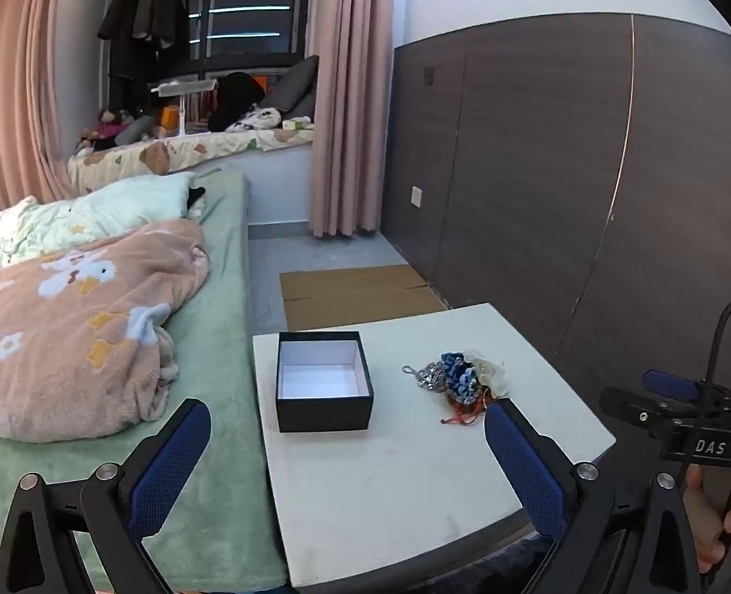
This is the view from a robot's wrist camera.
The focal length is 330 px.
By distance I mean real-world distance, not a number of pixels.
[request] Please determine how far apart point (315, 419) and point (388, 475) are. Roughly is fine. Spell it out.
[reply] Ten centimetres
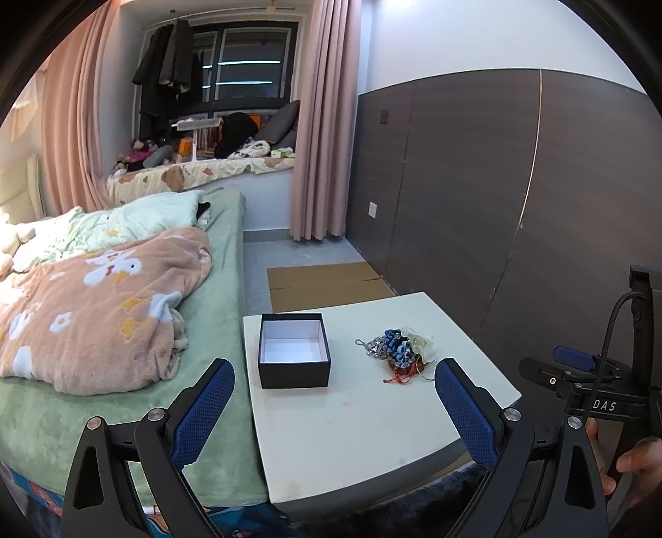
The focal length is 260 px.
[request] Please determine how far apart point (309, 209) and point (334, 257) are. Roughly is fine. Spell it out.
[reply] Thirty-nine centimetres
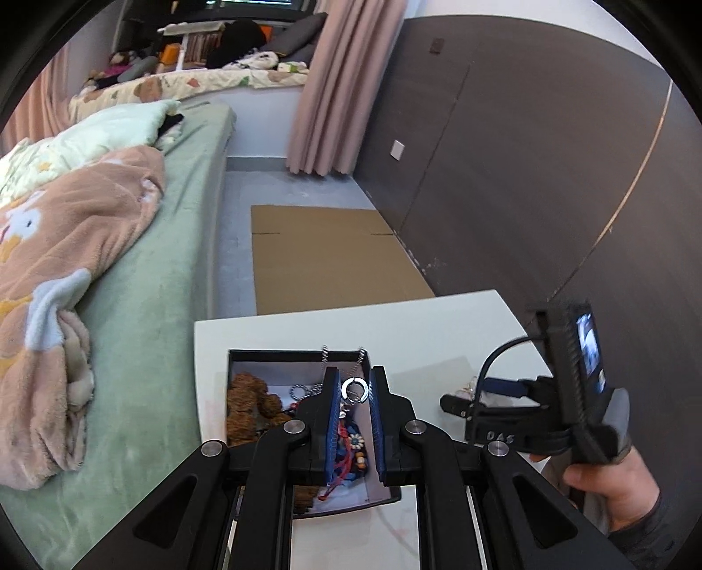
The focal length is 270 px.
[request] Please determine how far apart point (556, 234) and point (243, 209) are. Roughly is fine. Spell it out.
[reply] One hundred twenty-six centimetres
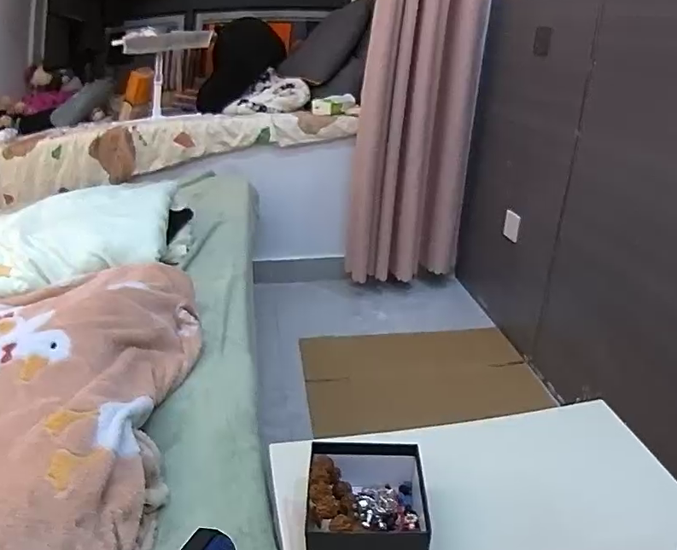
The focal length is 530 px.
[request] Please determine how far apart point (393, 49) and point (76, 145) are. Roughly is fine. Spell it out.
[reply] One hundred sixteen centimetres
